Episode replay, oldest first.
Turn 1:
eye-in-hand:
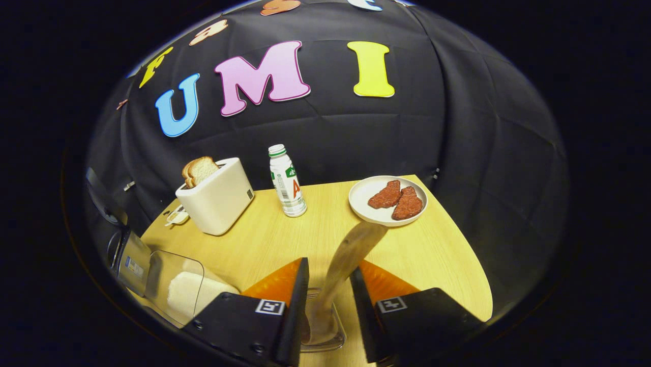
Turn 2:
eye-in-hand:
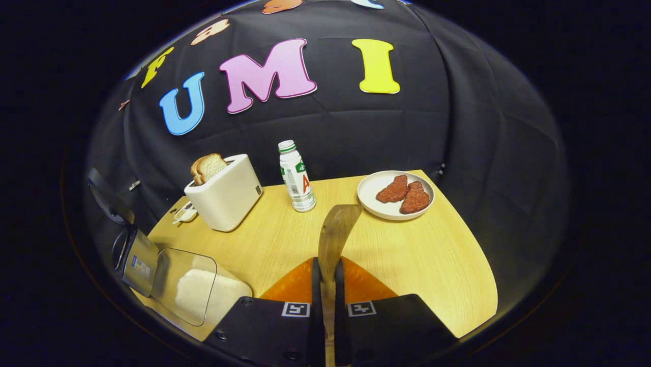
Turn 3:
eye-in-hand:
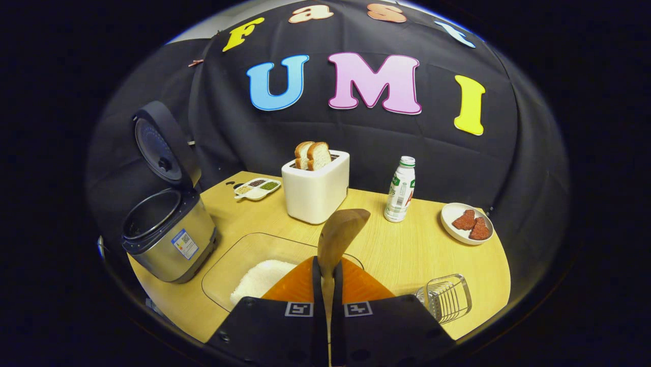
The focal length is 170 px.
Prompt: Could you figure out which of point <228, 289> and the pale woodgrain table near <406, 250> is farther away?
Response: The pale woodgrain table near <406, 250>, by depth.

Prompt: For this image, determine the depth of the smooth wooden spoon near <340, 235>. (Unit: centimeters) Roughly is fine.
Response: Maybe 10 centimeters.

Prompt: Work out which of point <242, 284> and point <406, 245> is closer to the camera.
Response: Point <242, 284>, by the look of it.

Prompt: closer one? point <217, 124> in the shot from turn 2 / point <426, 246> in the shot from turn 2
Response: Point <426, 246> in the shot from turn 2, I think.

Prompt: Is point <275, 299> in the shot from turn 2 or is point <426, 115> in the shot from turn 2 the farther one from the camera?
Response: I think point <426, 115> in the shot from turn 2.

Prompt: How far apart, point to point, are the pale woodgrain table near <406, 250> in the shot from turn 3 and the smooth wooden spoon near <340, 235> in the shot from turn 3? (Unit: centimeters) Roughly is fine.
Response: They're about 32 centimeters apart.

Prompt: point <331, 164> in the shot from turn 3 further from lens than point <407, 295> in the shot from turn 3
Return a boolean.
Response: True

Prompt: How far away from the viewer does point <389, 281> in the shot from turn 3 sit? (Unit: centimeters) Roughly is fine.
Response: It's roughly 25 centimeters from the lens.

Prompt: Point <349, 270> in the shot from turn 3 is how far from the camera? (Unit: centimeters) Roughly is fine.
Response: Point <349, 270> in the shot from turn 3 sits about 11 centimeters away.

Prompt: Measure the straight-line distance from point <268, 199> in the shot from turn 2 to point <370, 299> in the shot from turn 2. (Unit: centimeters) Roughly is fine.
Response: Just about 50 centimeters.

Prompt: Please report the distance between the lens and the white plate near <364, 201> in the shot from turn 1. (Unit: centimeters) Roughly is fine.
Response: About 42 centimeters from the camera.

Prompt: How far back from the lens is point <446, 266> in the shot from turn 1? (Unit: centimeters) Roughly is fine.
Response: Somewhere near 20 centimeters.

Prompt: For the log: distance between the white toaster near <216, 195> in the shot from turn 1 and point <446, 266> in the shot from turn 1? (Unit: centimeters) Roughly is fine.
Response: Estimated: 55 centimeters.

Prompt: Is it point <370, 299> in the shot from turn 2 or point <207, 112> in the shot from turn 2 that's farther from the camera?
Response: Point <207, 112> in the shot from turn 2 lies farther out.

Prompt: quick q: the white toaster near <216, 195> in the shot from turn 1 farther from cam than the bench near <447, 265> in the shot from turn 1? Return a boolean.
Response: True

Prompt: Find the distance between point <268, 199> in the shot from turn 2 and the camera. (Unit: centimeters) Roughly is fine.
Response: Estimated at 51 centimeters.

